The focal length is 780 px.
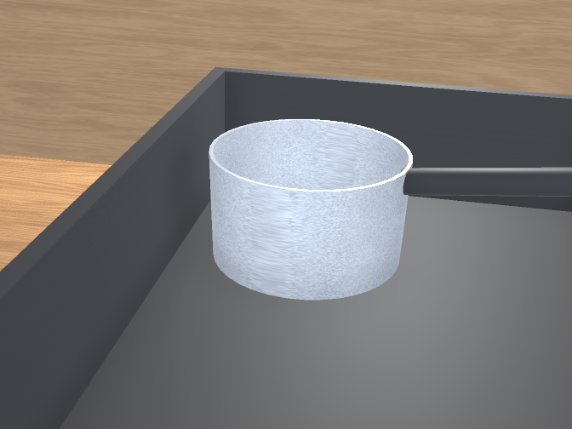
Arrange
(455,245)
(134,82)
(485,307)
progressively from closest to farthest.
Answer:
(485,307)
(455,245)
(134,82)

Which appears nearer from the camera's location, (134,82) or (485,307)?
(485,307)

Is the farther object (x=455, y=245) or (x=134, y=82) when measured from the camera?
(x=134, y=82)

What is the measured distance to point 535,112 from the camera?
75.0 centimetres

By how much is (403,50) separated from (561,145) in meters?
0.389

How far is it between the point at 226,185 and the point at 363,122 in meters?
0.228

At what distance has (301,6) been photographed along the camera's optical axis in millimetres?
1095

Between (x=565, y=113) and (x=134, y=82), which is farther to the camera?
(x=134, y=82)

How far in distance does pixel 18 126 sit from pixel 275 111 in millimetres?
621

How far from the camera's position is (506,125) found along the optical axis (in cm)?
76.0

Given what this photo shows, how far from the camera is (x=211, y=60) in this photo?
3.778ft

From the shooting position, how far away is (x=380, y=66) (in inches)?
43.73

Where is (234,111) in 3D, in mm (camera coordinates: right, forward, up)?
(-53, 804, 106)

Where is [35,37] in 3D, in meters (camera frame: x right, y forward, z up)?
(-0.380, 1.185, 0.269)

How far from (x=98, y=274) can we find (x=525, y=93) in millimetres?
458

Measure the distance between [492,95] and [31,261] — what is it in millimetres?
492

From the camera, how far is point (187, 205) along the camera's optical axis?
27.69 inches

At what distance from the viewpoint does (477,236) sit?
728 millimetres

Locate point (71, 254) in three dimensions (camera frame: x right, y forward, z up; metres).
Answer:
(-0.128, 0.464, -0.024)

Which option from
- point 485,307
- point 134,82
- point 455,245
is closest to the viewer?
point 485,307

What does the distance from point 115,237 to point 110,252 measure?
0.012 metres

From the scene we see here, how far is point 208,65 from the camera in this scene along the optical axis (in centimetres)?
115.5

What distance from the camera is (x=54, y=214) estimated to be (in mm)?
749
